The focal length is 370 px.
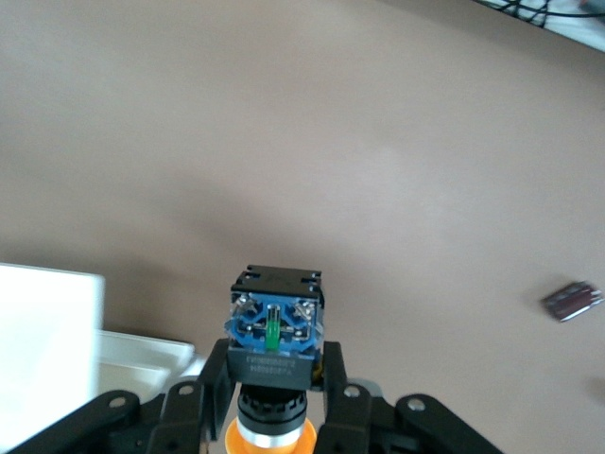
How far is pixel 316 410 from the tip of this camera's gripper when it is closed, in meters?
0.377

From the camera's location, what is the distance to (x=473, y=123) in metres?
0.453

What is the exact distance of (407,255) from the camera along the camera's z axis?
1.538 feet

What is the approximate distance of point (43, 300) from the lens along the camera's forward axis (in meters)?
0.297

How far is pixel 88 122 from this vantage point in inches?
19.85

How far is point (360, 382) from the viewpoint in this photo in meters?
0.126

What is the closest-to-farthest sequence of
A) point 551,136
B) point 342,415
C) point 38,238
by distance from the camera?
point 342,415, point 551,136, point 38,238

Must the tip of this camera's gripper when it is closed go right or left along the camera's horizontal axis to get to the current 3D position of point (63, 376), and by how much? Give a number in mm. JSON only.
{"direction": "left", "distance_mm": 192}

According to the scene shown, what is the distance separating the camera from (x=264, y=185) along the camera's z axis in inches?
19.04

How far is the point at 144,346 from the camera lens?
1.590 ft

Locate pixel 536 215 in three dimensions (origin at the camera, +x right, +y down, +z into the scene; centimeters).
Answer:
(28.8, -1.7, 45.1)

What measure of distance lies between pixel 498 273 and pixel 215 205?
377 mm

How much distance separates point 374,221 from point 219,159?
221 millimetres

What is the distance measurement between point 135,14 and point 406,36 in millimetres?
362

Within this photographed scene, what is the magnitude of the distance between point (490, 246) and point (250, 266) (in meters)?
0.387

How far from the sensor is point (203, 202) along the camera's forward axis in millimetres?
493

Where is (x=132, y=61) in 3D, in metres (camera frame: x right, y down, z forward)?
(-0.234, -0.228, 0.494)

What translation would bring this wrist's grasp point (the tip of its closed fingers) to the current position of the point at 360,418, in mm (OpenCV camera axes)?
(26, -6, -62)

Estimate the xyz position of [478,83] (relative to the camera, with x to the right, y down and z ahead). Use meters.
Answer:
(0.216, -0.180, 0.451)

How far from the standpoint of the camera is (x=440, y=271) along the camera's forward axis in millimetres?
465

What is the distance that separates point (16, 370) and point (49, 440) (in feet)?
0.938

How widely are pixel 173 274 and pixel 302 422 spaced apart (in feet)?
1.277

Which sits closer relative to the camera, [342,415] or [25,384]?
[342,415]

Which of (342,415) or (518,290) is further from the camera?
(518,290)

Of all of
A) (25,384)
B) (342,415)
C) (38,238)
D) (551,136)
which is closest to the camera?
(342,415)

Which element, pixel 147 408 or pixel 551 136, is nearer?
pixel 147 408

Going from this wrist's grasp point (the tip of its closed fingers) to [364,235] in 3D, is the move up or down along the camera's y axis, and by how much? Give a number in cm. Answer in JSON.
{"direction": "up", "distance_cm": 5.1}
